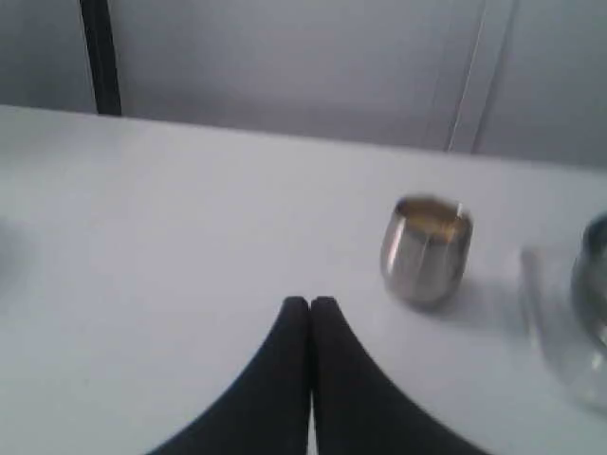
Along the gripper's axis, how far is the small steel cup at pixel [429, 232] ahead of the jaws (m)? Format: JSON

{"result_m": 0.26}

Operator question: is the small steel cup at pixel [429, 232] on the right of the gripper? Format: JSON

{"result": true}

